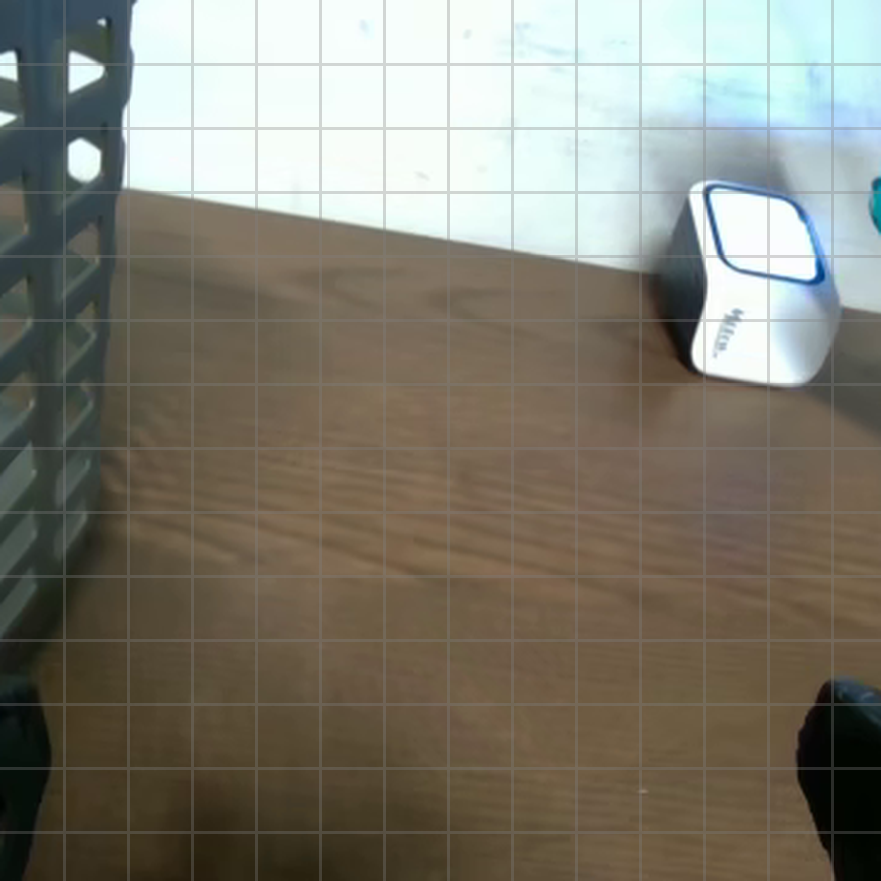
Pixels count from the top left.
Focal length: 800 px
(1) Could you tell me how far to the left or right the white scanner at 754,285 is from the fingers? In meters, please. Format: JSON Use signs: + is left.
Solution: {"left_m": -0.196}
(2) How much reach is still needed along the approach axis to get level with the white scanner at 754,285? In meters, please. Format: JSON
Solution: {"answer_m": 0.390}
